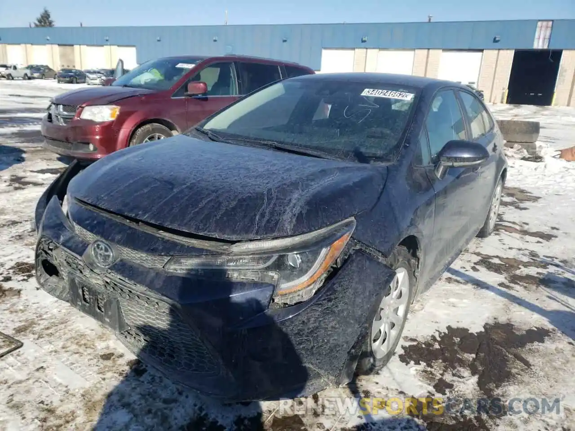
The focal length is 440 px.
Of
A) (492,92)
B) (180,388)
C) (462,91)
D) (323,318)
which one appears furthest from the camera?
(492,92)

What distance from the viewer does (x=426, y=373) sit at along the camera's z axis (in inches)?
101

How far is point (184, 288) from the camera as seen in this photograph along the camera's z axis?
1.82 meters

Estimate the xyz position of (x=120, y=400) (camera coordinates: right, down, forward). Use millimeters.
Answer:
(-814, 904, 2166)

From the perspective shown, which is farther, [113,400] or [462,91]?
[462,91]

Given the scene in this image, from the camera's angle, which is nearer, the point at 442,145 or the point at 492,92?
the point at 442,145

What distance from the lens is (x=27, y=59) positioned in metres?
55.2

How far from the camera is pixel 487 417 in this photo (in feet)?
7.43

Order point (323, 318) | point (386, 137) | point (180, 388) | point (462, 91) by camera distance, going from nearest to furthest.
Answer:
point (323, 318) < point (180, 388) < point (386, 137) < point (462, 91)

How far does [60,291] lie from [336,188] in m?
1.50

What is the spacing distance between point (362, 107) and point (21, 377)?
261 cm

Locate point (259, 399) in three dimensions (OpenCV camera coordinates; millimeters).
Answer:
(-118, 774, 1863)

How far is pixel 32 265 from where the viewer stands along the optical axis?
3.45 meters

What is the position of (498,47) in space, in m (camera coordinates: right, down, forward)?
(15.88, -12.61, 33.38)

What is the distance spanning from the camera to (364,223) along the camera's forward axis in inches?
84.9

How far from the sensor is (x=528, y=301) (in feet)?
11.5

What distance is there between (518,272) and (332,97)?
2366 mm

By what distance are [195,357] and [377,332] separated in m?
1.01

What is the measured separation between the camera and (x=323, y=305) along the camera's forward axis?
1.89m

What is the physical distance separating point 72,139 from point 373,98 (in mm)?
4254

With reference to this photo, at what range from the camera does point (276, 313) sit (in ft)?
5.96

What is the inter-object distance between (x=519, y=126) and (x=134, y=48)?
147 ft

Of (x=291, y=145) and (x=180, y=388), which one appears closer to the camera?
(x=180, y=388)
